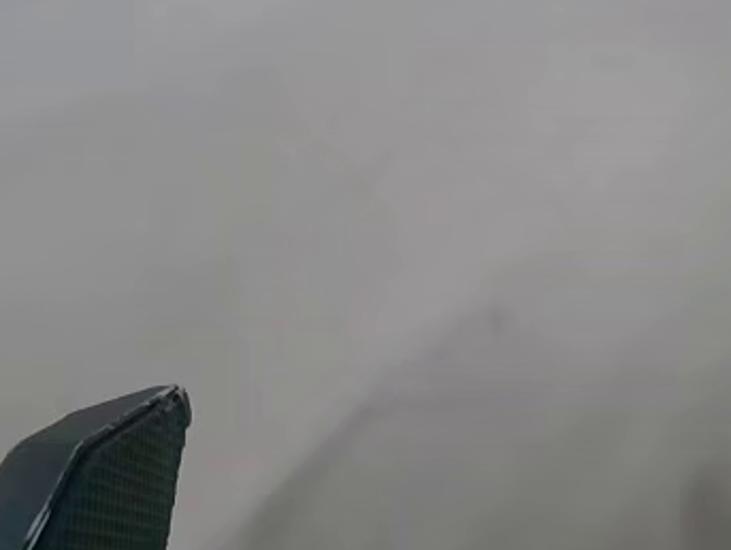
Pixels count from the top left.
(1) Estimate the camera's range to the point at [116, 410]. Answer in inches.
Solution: ~3 in.
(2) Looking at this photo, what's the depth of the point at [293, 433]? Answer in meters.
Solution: ~0.15 m.
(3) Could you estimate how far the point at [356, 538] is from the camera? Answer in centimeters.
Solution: ~14 cm.
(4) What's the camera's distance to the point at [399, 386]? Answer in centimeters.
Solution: ~16 cm.
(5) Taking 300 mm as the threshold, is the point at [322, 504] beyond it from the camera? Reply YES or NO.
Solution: NO.
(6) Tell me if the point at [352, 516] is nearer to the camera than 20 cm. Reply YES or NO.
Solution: YES.
